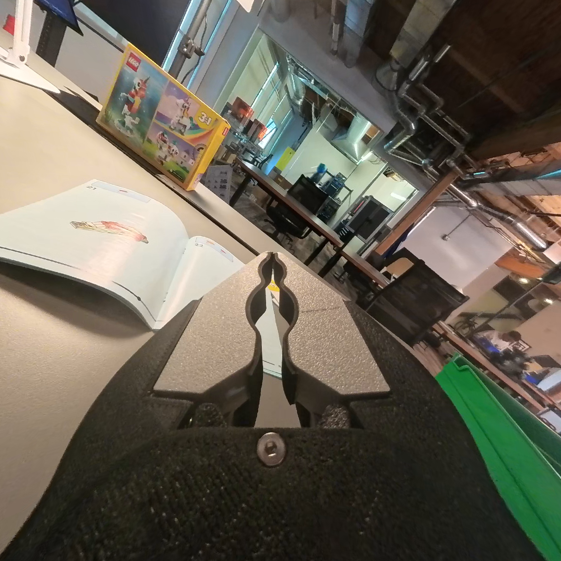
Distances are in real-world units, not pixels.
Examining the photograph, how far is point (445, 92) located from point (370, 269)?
343.5 centimetres

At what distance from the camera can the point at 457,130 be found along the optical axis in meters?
3.990

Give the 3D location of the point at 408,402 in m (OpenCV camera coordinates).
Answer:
(0.032, 0.030, 0.064)

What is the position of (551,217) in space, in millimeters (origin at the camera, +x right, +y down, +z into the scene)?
(4720, -1110, 4468)

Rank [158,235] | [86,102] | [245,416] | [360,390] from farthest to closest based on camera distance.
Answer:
[86,102] > [158,235] > [245,416] > [360,390]

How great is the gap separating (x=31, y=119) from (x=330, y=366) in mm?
453

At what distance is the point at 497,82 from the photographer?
3.014 meters

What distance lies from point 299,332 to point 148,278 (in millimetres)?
159

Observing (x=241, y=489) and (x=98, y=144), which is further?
(x=98, y=144)

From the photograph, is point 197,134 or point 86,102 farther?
point 86,102

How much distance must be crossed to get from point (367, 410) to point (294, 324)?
3.9cm

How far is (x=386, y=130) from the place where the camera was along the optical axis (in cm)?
430.7

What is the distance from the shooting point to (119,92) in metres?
0.414

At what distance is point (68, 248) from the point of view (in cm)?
16.4

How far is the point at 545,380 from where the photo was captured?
5.037 meters

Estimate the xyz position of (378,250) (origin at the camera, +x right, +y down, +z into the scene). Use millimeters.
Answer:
(1933, -597, 4985)

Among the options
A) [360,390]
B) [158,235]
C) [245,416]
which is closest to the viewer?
[360,390]

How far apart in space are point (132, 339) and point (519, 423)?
1.384ft

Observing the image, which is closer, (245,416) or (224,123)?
(245,416)

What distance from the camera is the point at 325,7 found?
3.810 metres

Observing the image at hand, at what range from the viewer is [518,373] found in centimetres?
264.6

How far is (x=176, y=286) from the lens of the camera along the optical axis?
0.742ft

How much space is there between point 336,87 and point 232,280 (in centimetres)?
529.0
